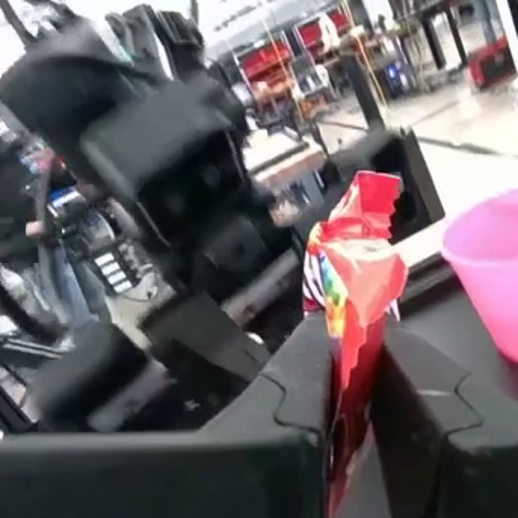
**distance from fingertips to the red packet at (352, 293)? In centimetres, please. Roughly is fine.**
3

